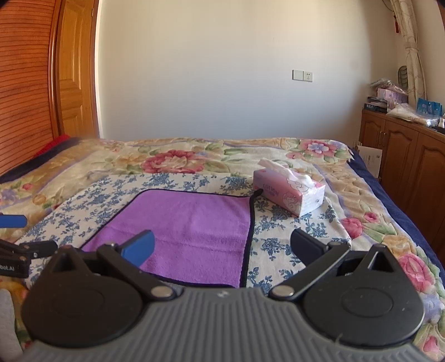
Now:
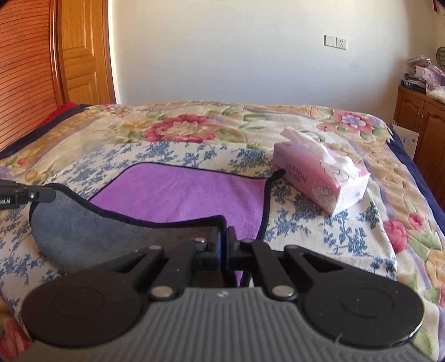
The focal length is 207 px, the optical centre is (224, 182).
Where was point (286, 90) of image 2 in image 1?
[258, 124]
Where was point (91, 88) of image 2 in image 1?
[78, 121]
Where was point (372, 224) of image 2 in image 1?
[330, 219]
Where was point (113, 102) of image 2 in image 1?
[98, 136]
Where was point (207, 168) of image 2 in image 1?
[204, 191]
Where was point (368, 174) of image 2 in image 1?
[324, 186]
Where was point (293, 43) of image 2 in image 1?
[264, 79]
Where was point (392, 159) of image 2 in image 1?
[351, 174]
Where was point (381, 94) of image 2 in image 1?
[346, 119]
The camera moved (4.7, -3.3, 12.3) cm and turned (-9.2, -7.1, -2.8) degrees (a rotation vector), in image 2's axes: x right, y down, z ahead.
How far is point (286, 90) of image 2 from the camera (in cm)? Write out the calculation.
In image 1: (258, 124)
Lens distortion: too large to triangulate
Depth ≈ 138.9 cm
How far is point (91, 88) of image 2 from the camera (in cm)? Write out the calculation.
In image 1: (78, 121)
Lens distortion: too large to triangulate
Depth ≈ 141.2 cm
